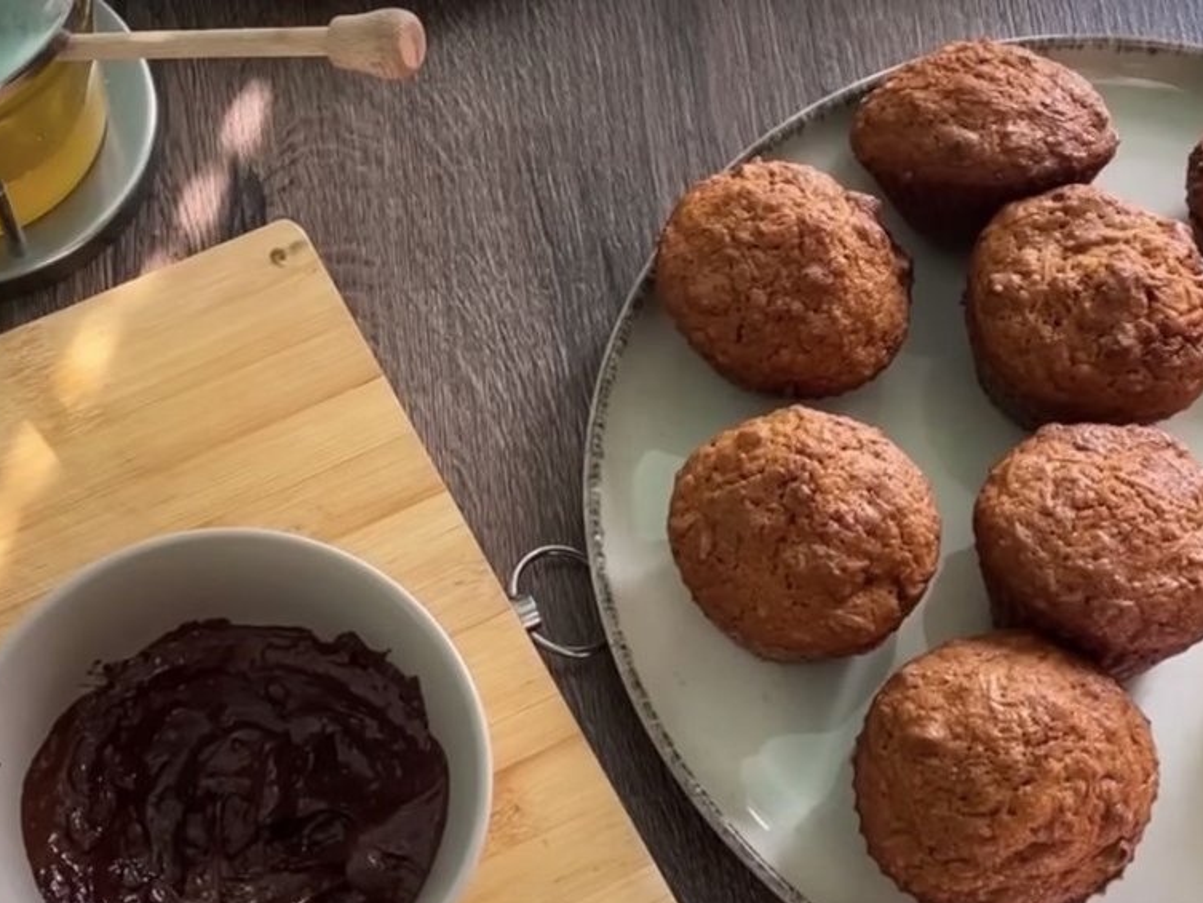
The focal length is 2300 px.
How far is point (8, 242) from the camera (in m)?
0.660
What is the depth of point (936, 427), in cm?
63.8
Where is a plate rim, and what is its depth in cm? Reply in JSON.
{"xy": [721, 822], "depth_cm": 57.7}
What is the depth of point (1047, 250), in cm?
62.1
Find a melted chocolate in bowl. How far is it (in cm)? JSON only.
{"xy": [235, 809], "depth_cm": 52.3}
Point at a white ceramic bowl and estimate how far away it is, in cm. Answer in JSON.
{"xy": [125, 630], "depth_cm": 52.3}
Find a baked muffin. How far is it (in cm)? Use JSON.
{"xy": [1004, 779], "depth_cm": 54.9}
